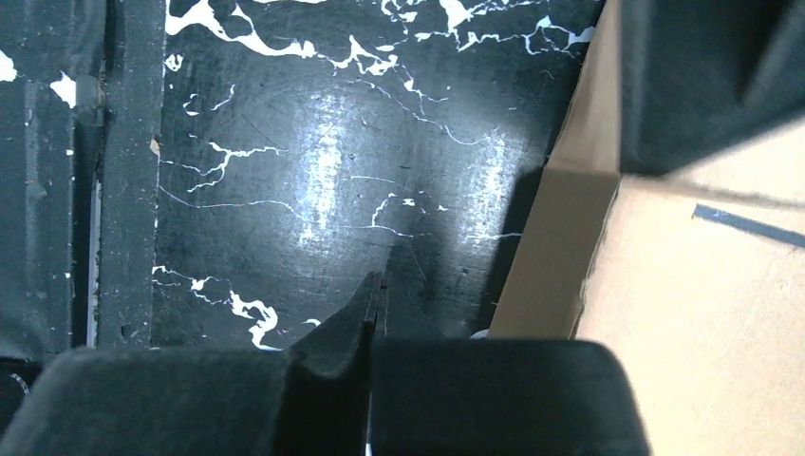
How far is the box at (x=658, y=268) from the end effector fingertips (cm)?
11.1 cm
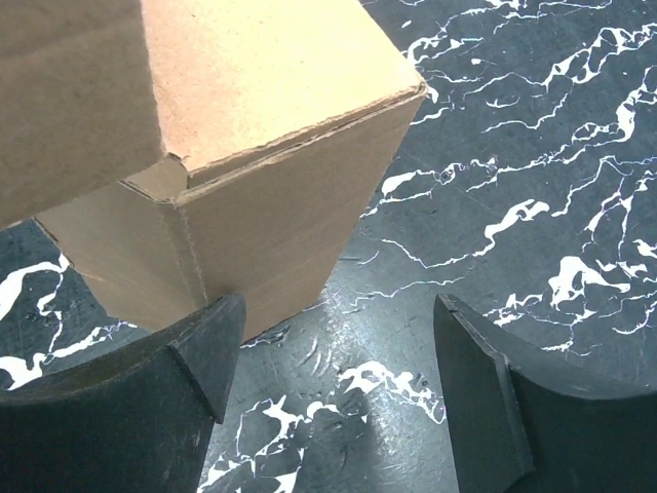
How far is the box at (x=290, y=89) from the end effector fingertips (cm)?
7.6 cm
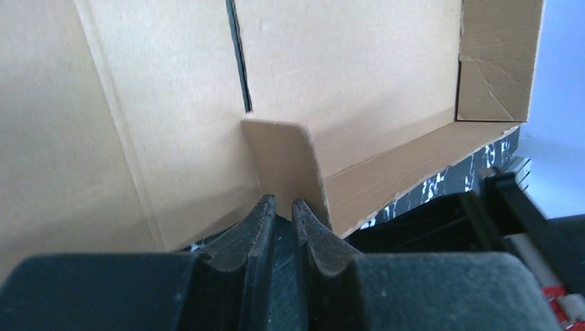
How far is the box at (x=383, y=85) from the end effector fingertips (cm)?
13.9 cm
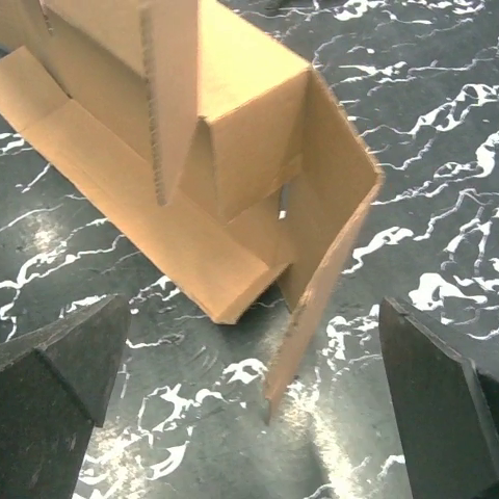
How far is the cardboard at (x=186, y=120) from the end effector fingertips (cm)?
7.1 cm
